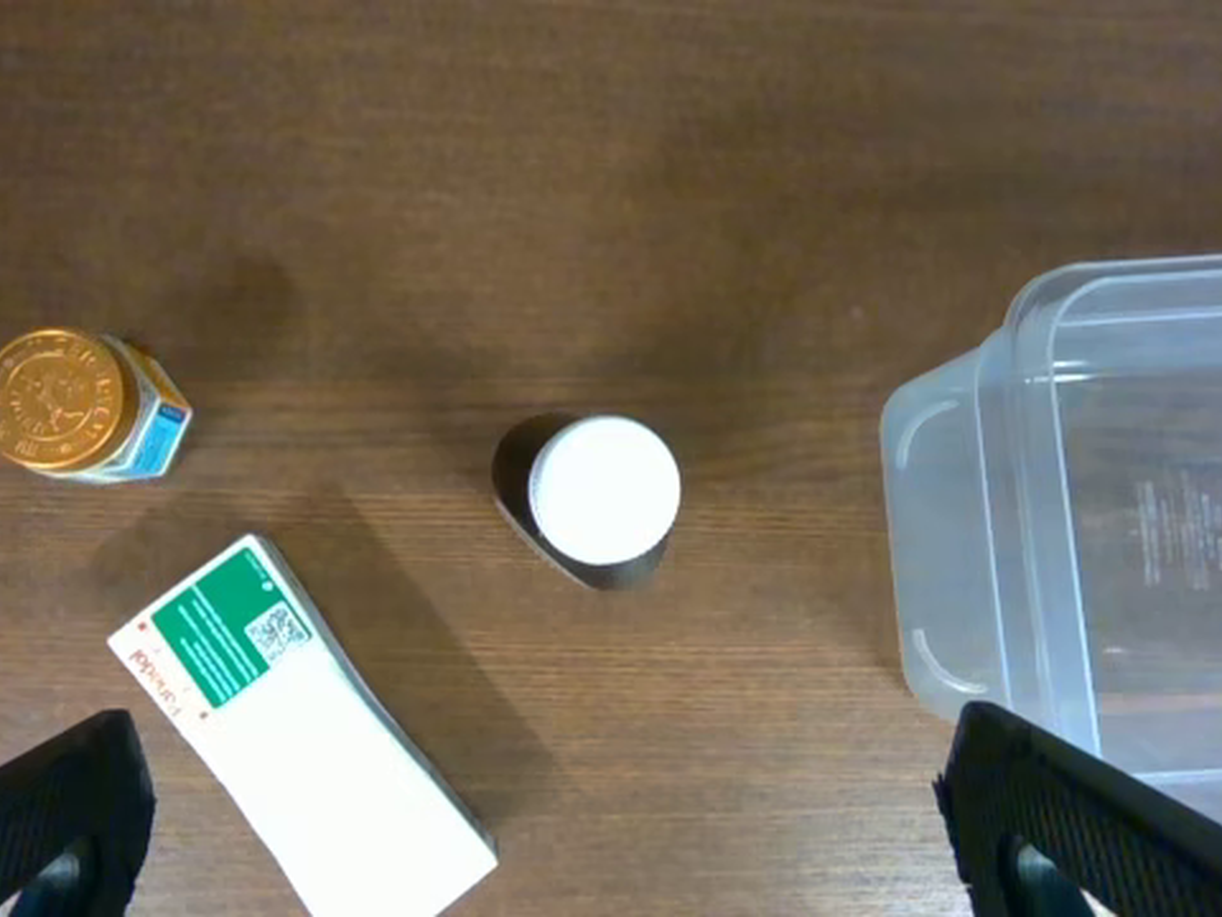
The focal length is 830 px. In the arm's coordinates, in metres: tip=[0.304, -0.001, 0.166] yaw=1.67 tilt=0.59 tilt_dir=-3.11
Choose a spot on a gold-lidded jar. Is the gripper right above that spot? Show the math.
Gold-lidded jar: pixel (57, 385)
Spot straight below the gripper: (527, 634)
Gap right in the picture ≈ -0.127 m
Gap up in the picture ≈ 0.068 m
Picture right, in the arm's axes = (cos(yaw), sin(yaw)) = (cos(1.67), sin(1.67)) = (-0.099, 0.995)
Picture up, in the arm's axes = (-sin(yaw), cos(yaw)) = (-0.995, -0.099)
Move = gap right * picture right + gap up * picture up = -0.127 * (-0.099, 0.995) + 0.068 * (-0.995, -0.099) = (-0.055, -0.133) m
Goal = tip + move = (0.304, -0.001) + (-0.055, -0.133) = (0.249, -0.134) m
Distance to move = sqrt((-0.055)^2 + (-0.133)^2) = 0.144 m
Lined up (within 0.02 m)? 0.144 >= 0.02, so no
